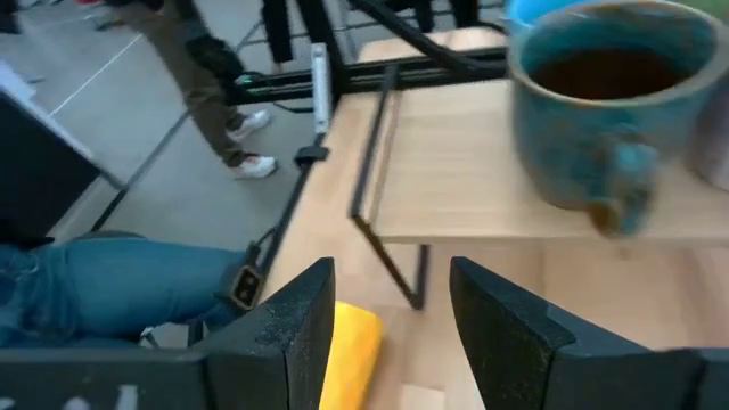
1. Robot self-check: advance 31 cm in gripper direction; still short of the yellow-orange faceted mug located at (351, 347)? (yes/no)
No.
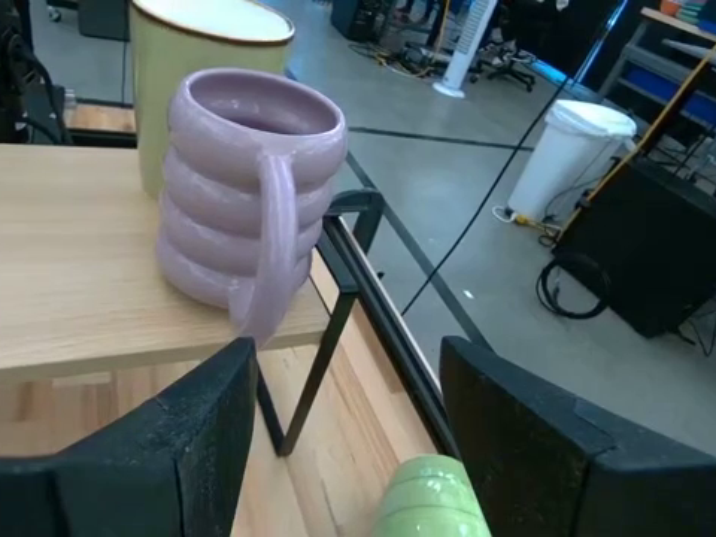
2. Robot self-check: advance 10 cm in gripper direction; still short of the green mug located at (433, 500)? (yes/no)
Yes.
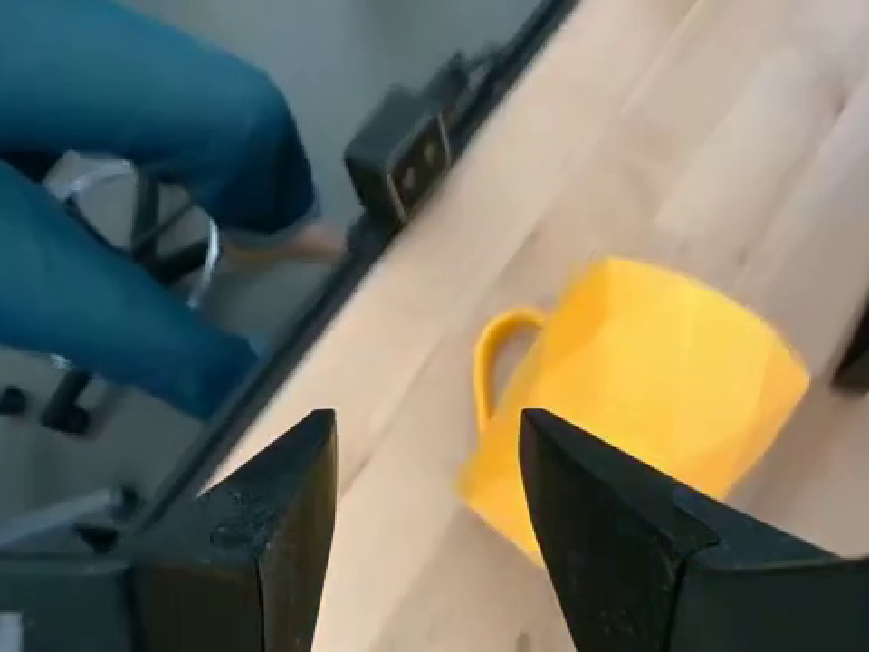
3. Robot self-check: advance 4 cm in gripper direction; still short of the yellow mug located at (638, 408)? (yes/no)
Yes.
